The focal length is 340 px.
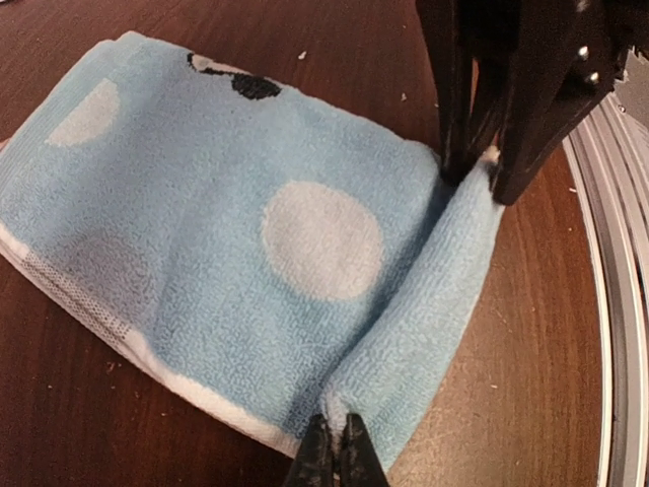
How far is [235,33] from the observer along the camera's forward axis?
0.597ft

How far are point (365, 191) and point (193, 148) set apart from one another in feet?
0.230

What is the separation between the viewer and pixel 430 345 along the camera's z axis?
0.101m

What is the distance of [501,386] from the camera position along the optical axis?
4.78 inches

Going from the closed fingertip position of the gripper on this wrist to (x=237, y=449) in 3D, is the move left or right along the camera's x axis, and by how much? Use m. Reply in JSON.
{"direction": "left", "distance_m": 0.033}

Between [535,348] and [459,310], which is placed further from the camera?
[535,348]

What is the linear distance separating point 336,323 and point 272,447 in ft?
0.150

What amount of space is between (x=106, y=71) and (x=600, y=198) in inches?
12.06

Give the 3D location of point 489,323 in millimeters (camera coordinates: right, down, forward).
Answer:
(65, 29, 131)

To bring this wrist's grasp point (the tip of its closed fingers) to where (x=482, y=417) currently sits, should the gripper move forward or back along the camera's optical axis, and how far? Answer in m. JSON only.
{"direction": "forward", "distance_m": 0.022}

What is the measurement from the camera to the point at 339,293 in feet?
0.362

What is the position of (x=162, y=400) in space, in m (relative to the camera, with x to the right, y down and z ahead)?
(-0.059, 0.051, 0.101)

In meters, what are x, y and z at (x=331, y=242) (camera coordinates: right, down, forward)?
(-0.001, -0.004, 0.117)

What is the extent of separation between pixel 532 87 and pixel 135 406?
0.550 feet

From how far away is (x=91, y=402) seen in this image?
0.095 m

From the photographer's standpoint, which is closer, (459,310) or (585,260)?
(459,310)

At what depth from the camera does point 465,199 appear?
11.8 cm

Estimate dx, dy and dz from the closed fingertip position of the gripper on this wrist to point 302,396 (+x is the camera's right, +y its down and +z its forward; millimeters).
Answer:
(-10, -10, 4)

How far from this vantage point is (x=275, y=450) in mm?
101

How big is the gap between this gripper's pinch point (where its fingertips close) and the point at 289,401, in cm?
1.7

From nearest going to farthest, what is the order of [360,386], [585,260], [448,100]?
[360,386]
[448,100]
[585,260]

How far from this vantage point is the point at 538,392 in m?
0.123

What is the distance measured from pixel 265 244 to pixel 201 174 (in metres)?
0.038

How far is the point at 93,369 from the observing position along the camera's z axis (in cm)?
9.9

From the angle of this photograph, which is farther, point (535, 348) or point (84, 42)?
point (84, 42)

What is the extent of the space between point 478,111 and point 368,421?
5.19 inches

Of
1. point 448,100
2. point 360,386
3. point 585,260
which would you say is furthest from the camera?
point 585,260
